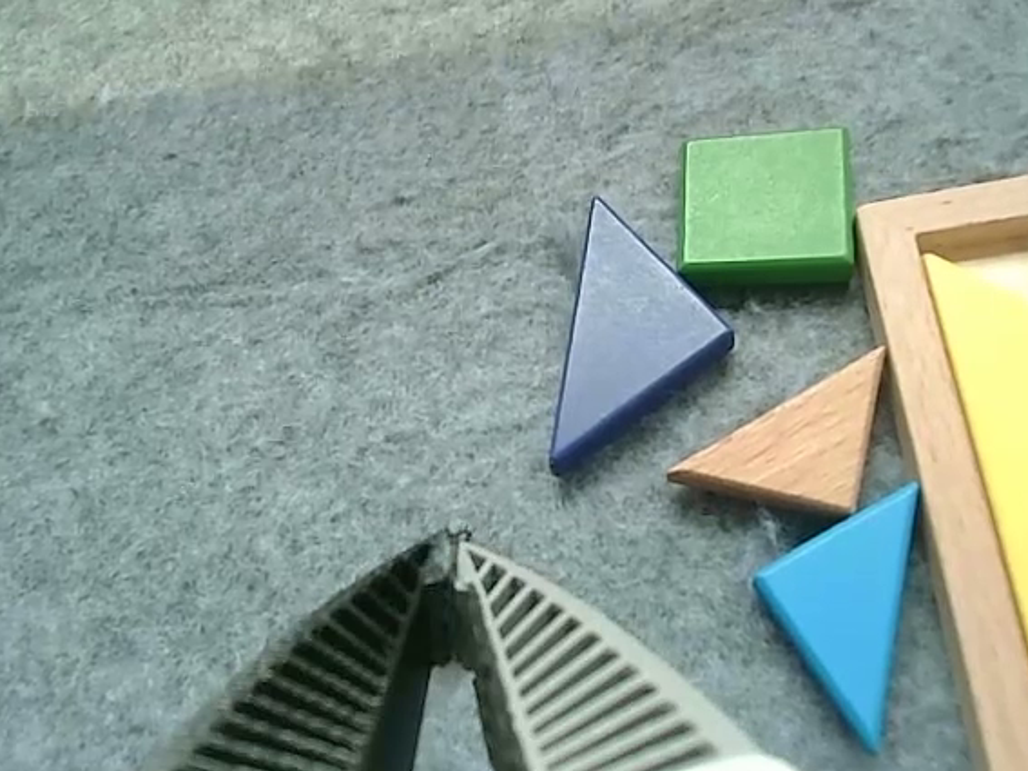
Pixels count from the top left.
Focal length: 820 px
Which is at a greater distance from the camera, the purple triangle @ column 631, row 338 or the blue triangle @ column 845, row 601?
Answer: The purple triangle
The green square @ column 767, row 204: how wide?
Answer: 34mm
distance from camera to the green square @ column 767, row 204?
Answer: 171mm
